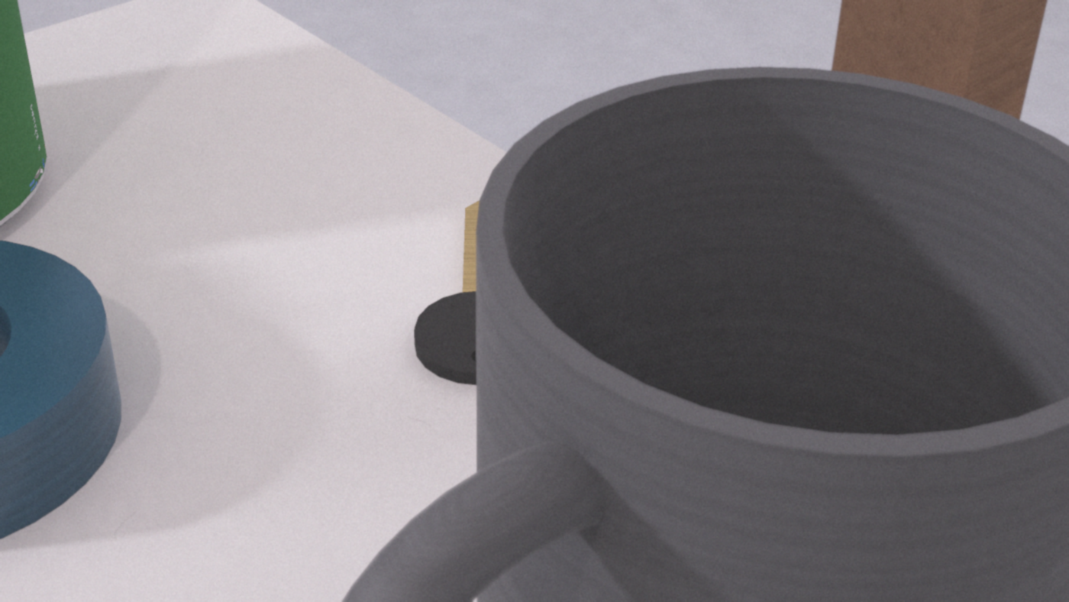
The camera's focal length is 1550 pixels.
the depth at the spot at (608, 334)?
222 millimetres
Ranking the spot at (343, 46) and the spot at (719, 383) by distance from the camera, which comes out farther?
The spot at (343, 46)
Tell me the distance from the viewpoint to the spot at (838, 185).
214 millimetres
